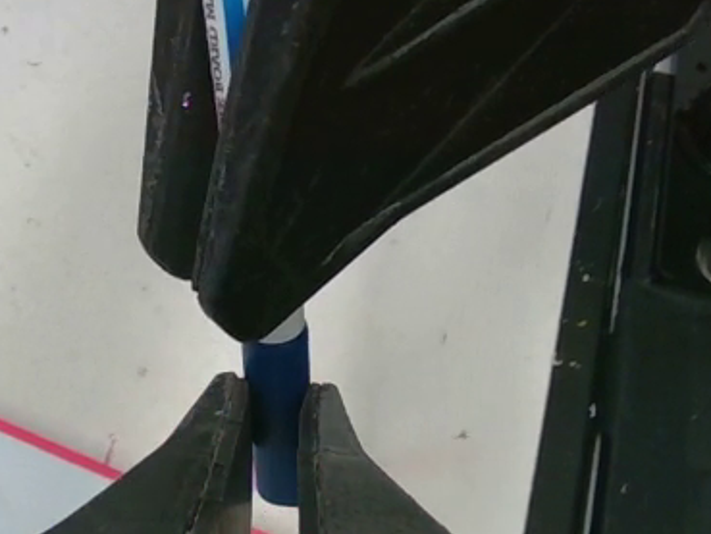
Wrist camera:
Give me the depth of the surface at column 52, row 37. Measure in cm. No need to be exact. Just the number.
47
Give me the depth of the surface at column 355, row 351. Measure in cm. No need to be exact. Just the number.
41
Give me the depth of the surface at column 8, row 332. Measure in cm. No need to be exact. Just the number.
39
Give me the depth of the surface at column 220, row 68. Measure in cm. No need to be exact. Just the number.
10
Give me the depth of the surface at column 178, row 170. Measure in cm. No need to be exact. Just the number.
11
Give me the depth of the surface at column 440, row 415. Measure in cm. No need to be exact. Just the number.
40
